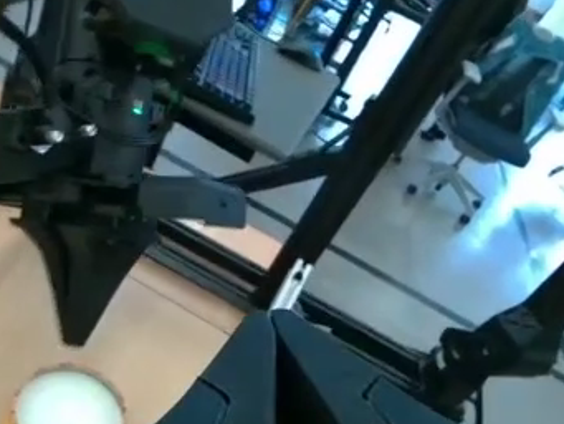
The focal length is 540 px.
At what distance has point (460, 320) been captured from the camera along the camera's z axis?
267.8cm

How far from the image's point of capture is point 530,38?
3.448 metres

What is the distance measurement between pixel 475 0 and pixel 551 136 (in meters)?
5.031

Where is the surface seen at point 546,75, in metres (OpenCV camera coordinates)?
(1.575, -0.818, 3.476)

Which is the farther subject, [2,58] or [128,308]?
[2,58]

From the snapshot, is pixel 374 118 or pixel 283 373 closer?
pixel 283 373

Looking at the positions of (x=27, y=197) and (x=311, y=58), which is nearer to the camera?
(x=27, y=197)

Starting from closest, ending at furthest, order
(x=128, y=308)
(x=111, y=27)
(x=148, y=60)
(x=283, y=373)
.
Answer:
(x=283, y=373), (x=111, y=27), (x=148, y=60), (x=128, y=308)

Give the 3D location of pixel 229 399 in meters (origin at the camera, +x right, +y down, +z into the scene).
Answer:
(-0.007, 0.024, 0.067)

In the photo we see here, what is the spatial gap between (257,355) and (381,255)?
2.782m

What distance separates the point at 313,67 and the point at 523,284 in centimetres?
252.4

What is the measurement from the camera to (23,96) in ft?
1.927

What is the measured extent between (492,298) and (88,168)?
3.039m

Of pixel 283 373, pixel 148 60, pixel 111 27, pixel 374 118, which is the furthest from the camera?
pixel 374 118

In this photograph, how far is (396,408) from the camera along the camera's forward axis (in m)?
0.067

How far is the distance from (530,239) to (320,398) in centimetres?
431.9

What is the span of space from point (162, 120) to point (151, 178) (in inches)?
2.16

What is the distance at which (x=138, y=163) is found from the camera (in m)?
0.292

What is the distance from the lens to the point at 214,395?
0.069 m

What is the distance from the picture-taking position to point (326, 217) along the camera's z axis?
0.589 m

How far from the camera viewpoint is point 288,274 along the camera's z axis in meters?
0.622

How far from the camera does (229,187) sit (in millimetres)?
277

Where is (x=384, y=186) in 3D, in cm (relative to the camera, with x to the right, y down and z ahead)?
(63.5, -15.9, 352.9)
